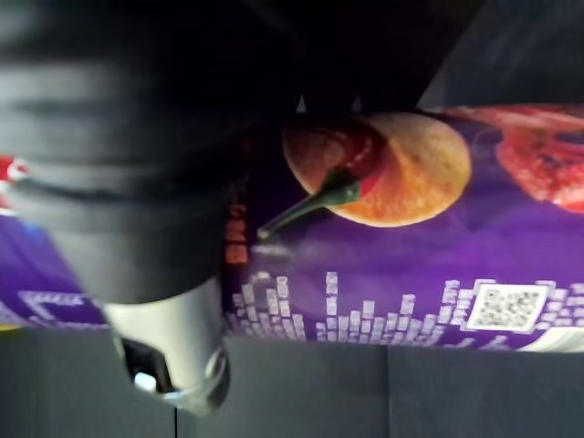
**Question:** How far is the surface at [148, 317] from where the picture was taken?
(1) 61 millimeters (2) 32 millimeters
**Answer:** 1

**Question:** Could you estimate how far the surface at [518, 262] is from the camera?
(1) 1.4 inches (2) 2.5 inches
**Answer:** 2

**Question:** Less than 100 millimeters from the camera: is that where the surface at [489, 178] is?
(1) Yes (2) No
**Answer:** 1

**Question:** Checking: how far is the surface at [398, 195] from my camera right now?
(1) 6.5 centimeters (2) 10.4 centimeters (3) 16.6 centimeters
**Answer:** 1

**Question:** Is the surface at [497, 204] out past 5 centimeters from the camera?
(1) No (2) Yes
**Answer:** 2

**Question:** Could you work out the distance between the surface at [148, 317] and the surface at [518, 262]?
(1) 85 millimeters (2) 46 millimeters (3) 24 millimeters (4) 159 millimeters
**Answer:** 1

